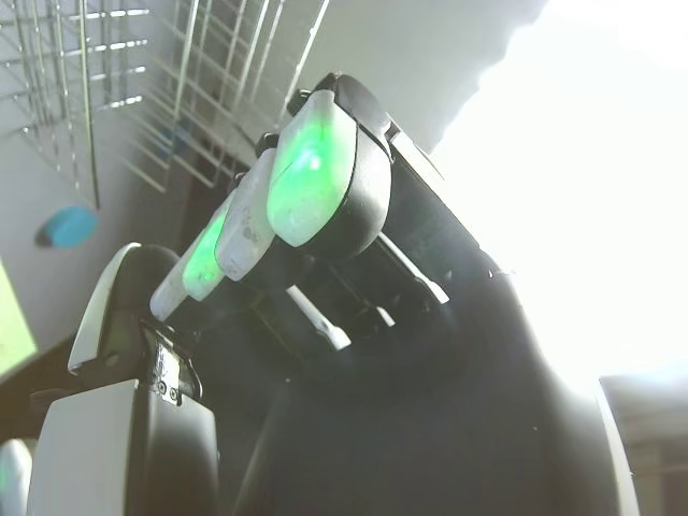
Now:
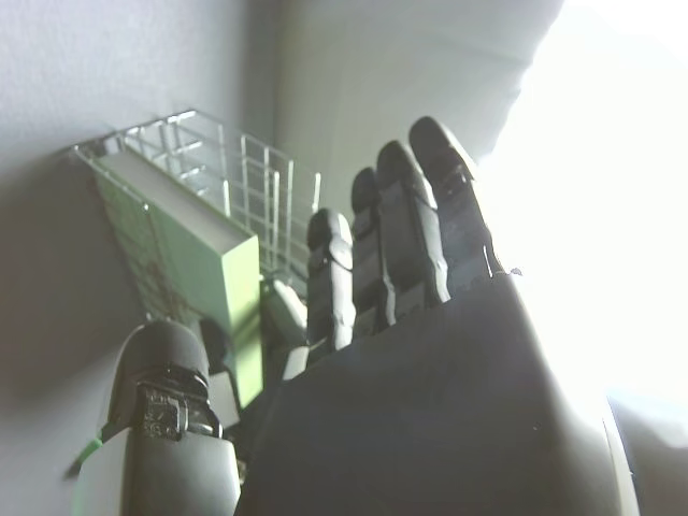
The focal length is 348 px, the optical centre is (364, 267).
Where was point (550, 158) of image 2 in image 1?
[595, 62]
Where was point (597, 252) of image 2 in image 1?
[587, 185]
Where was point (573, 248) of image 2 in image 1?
[567, 176]
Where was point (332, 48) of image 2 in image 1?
out of view
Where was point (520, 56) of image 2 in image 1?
out of view
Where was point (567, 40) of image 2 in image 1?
out of view
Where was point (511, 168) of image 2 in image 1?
[550, 60]
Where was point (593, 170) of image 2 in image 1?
[629, 90]
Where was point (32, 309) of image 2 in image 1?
out of view
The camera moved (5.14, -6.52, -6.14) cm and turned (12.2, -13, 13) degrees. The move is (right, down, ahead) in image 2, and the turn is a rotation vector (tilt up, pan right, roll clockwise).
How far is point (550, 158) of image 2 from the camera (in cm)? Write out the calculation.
Match in image 1: (595, 62)
Lens distortion: small
Without the rotation = (595, 62) rotated by (-12.2, 13, -13) degrees = (640, 70)
Parallax in x = 640 - 550 = 90 px
Pixels from centre = 640 - 364 = 276 px
Depth = (focal length * move right - pixels from centre * move ahead) / parallax = (348 * 5.14 - 276 * (-6.14)) / 90 = (1788.72 - (-1694.64)) / 90 = 3483.36 / 90 = 38.7 cm
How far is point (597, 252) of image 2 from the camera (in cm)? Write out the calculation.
Match in image 1: (587, 185)
Lens distortion: small
Without the rotation = (587, 185) rotated by (-12.2, 13, -13) degrees = (683, 188)
Parallax in x = 683 - 597 = 86 px
Pixels from centre = 683 - 364 = 319 px
Depth = (focal length * move right - pixels from centre * move ahead) / parallax = (348 * 5.14 - 319 * (-6.14)) / 86 = (1788.72 - (-1958.66)) / 86 = 3747.38 / 86 = 43.6 cm
